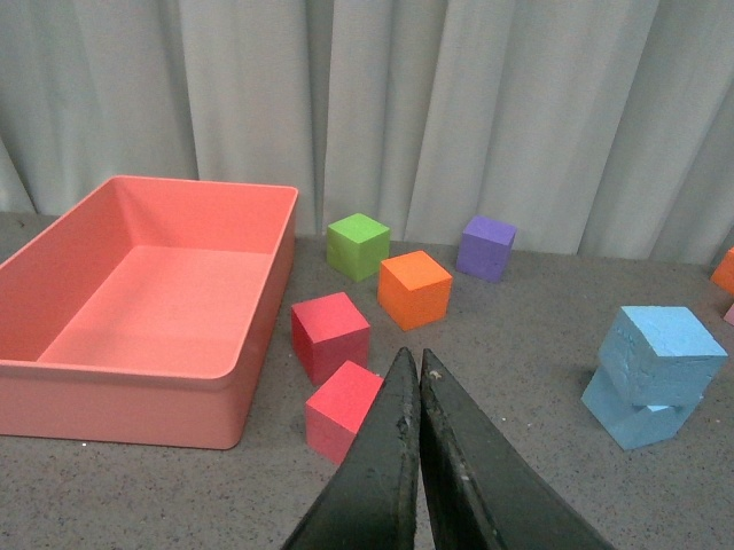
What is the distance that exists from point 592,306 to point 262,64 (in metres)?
0.52

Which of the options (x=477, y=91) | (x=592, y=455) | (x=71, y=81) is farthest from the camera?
(x=71, y=81)

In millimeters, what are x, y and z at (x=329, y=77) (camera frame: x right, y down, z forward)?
(-44, -247, 550)

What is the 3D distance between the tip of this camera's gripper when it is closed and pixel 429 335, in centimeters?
43.0

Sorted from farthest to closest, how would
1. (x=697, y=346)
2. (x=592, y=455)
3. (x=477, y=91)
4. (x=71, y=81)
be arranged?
(x=71, y=81)
(x=477, y=91)
(x=592, y=455)
(x=697, y=346)

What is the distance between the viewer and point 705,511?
0.37 metres

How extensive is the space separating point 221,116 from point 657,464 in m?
0.63

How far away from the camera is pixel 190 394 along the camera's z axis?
33.2 centimetres

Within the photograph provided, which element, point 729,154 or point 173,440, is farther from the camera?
point 729,154

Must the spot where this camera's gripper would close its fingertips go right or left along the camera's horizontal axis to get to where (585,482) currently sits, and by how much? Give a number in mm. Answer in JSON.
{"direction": "right", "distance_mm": 174}

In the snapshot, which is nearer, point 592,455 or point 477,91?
point 592,455

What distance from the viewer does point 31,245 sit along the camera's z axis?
0.44m

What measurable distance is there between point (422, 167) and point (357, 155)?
0.09 m

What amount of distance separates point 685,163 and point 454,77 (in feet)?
1.09

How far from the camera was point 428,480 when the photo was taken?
0.09 metres

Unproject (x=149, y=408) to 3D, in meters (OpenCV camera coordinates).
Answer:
(-0.165, 0.096, 0.345)

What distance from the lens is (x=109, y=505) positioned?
34.1 centimetres

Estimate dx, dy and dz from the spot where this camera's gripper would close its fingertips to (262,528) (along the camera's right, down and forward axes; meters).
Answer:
(-0.087, 0.164, 0.233)

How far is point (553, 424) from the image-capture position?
16.99 inches

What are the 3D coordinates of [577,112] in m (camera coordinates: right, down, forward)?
(0.268, -0.215, 0.577)

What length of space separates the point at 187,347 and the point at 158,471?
0.14 m

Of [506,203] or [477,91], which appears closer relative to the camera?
[477,91]

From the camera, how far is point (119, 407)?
345 millimetres

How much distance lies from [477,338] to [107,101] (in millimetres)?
550

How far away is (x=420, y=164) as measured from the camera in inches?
24.27

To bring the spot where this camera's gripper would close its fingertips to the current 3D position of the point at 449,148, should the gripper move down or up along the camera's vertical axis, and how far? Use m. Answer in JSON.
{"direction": "up", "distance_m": 0.194}

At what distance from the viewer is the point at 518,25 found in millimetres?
538
